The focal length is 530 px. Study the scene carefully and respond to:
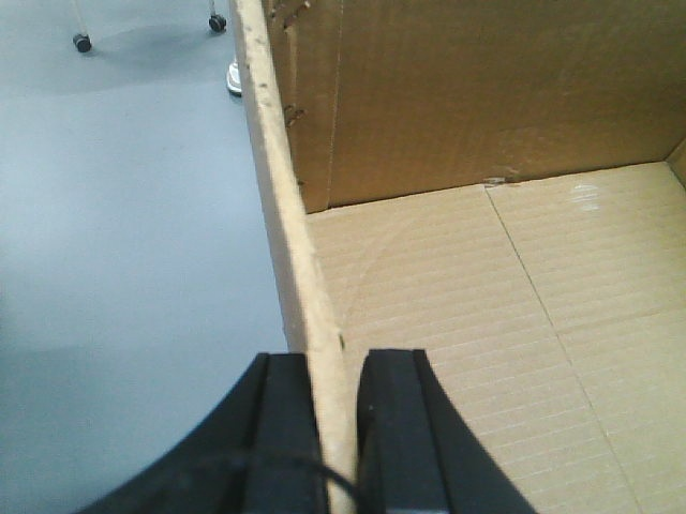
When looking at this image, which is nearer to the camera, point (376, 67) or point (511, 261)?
point (376, 67)

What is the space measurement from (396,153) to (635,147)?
198mm

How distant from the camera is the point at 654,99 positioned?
0.383 meters

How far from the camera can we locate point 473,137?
322mm

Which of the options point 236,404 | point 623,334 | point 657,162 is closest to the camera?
point 236,404

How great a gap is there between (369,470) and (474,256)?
26.6 cm

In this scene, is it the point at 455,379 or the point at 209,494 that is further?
the point at 455,379

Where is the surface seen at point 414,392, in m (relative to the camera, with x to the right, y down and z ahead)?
(0.015, 0.029, 0.096)

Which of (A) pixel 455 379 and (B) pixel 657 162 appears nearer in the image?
(A) pixel 455 379

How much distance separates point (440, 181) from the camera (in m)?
0.351

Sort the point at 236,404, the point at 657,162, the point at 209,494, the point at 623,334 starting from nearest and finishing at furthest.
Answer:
the point at 209,494, the point at 236,404, the point at 623,334, the point at 657,162

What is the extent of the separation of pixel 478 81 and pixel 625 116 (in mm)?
157

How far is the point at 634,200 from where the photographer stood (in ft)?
1.226

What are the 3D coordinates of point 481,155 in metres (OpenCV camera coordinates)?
(0.096, -0.050, 0.338)

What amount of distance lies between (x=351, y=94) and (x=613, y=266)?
0.210 metres

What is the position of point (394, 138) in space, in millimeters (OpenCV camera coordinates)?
(37, -55, 307)

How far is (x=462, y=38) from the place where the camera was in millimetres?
256

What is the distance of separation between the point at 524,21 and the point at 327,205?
0.153m

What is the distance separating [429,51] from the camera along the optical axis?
0.847 ft

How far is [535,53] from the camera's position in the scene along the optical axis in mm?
276

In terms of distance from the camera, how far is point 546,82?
295 mm

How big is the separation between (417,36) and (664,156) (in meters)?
0.247

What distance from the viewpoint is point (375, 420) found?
0.290 ft
